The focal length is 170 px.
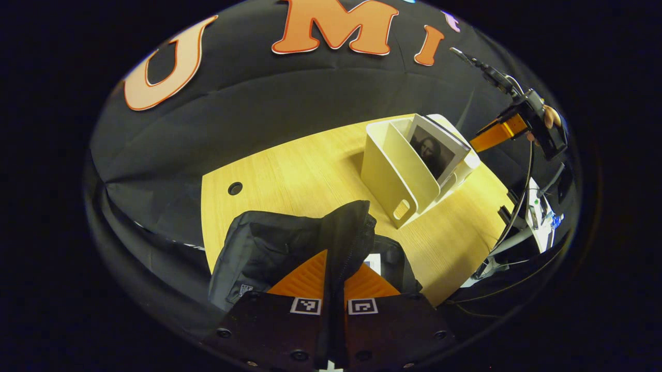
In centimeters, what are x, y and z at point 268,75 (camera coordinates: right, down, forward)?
(-16.6, -34.9, 32.0)

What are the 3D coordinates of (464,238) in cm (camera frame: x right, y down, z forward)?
(41.5, 17.1, 36.7)

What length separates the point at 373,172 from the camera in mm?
413

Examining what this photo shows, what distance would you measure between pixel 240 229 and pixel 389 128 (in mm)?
463

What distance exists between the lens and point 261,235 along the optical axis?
0.331 metres

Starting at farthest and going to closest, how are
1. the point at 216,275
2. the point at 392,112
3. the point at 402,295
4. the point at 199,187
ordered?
1. the point at 392,112
2. the point at 199,187
3. the point at 216,275
4. the point at 402,295

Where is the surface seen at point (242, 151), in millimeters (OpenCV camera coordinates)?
(-321, -162, 531)

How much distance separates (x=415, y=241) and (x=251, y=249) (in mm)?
403

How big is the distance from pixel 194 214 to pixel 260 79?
2.321 ft

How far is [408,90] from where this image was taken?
521mm

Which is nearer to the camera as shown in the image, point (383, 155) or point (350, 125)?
point (383, 155)

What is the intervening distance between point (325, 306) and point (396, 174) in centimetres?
31.0

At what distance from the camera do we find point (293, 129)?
556 mm

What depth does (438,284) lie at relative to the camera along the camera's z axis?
11.60 inches

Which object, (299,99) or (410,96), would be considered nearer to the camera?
(299,99)

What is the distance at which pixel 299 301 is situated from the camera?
0.061m

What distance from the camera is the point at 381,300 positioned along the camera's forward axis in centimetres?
6.2

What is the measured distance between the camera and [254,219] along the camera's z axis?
1.137 feet

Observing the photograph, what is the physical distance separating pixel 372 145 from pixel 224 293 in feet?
1.625

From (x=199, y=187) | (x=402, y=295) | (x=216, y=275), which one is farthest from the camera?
(x=199, y=187)

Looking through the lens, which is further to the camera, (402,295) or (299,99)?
(299,99)

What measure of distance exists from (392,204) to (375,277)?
32.2 centimetres

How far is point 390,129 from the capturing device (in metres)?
0.387
